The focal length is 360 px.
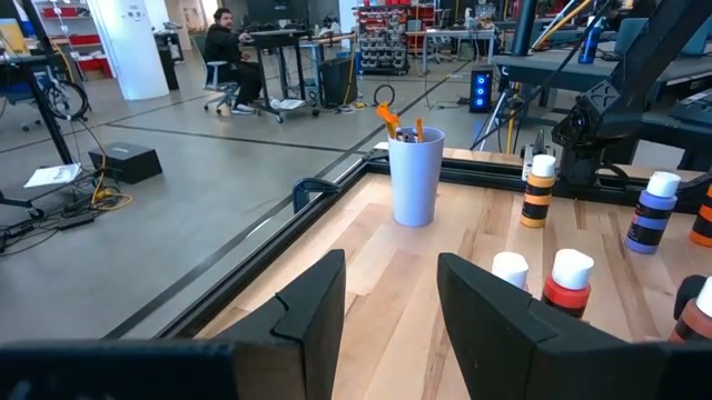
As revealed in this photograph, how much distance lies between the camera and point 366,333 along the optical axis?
1.161 feet

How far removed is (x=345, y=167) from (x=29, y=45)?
2.19 m

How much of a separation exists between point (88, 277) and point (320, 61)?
3.45m

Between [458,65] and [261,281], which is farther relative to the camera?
[458,65]

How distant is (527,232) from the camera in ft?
1.63

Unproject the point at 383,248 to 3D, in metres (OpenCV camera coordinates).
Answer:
(0.032, 0.060, 0.482)

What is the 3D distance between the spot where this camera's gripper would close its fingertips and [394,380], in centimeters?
24.0

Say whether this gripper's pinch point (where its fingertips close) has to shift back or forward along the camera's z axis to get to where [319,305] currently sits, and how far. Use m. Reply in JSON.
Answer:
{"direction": "back", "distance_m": 0.038}

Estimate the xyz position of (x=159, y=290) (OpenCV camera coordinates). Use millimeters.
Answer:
(-943, 413, 1692)

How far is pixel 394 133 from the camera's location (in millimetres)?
467

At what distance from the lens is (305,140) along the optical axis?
3.53 m

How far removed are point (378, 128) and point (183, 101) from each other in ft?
10.52

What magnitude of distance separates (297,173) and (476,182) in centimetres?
230.8

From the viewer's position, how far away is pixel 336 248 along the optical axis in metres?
0.49

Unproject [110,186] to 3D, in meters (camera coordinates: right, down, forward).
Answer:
(-1.897, -0.132, 2.726)

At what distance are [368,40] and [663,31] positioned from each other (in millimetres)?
5503

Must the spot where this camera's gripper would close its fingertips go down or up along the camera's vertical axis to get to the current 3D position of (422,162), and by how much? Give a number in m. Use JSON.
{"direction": "up", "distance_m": 0.072}

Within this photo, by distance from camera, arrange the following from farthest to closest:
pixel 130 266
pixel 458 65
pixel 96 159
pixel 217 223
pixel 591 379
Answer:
1. pixel 458 65
2. pixel 96 159
3. pixel 217 223
4. pixel 130 266
5. pixel 591 379

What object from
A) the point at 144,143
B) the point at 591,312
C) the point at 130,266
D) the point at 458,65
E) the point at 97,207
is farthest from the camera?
the point at 458,65

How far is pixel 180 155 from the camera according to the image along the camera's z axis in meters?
3.33

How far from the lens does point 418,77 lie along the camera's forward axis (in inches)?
218.77

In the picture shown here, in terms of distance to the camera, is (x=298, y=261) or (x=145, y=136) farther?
(x=145, y=136)

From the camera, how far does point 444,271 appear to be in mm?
99

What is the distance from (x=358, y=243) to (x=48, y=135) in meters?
4.63

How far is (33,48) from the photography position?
2.28 metres

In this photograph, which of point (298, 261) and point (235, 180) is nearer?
point (298, 261)

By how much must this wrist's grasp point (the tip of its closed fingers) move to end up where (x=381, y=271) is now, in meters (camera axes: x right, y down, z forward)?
(0.016, 0.064, 0.329)
